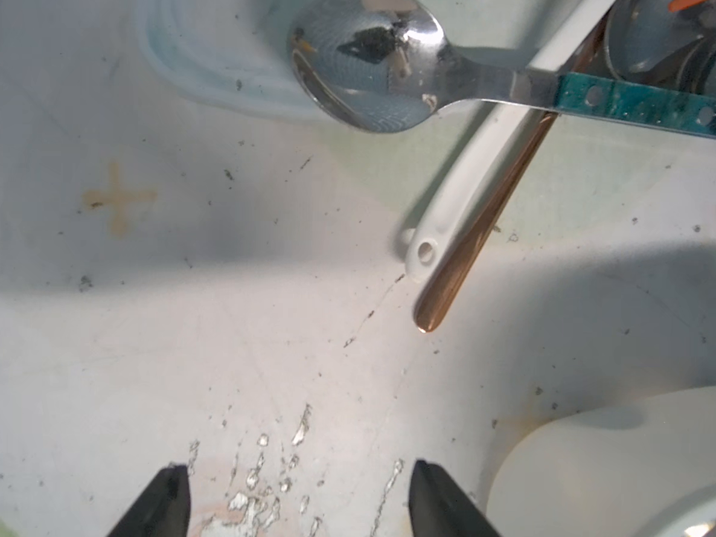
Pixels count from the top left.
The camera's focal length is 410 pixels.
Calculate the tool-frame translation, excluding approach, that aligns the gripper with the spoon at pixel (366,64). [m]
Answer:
Right by 0.021m and up by 0.074m
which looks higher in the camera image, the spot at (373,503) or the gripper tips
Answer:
The gripper tips
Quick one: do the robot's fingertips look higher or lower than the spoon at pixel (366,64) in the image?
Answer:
Lower
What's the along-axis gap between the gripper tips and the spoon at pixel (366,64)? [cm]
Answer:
7.7cm
